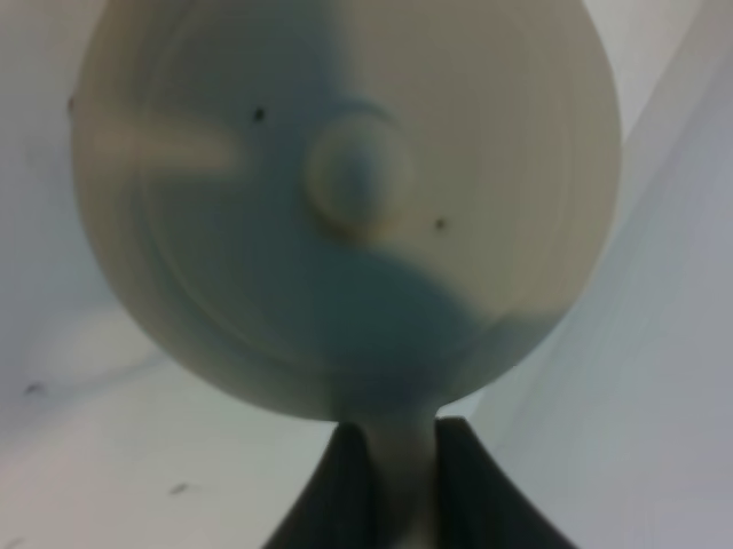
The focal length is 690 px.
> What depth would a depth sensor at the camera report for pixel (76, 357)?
Somewhere near 0.199 m.
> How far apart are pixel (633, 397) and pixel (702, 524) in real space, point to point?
It comes to 0.075 m.
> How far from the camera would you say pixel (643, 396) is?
Roughly 0.388 m from the viewpoint.
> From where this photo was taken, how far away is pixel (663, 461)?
Looks like 0.387 m.
